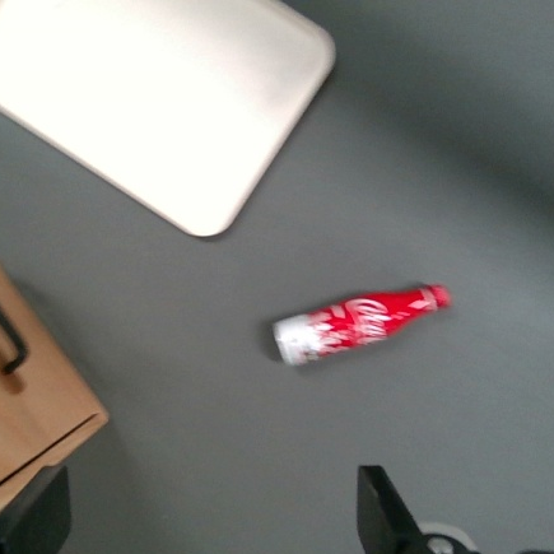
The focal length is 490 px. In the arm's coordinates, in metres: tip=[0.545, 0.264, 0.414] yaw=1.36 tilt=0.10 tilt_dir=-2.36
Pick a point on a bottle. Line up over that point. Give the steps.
Bottle: at (364, 319)
Spot straight below the gripper: (264, 324)
Offset right in the picture ≈ 0.112 m
Offset up in the picture ≈ 0.009 m
Picture right, in the arm's axes = (cos(yaw), sin(yaw)) = (cos(1.36), sin(1.36)) = (0.209, 0.978)
Picture up, in the arm's axes = (-sin(yaw), cos(yaw)) = (-0.978, 0.209)
Move = offset right * picture right + offset up * picture up = 0.112 * (0.209, 0.978) + 0.009 * (-0.978, 0.209) = (0.015, 0.111) m
New position = tip + move = (0.545, 0.264) + (0.015, 0.111) = (0.560, 0.375) m
Length of the move = sqrt(0.015^2 + 0.111^2) = 0.112 m
Lined up before the move (within 0.02 m)? 0.112 >= 0.02, so no
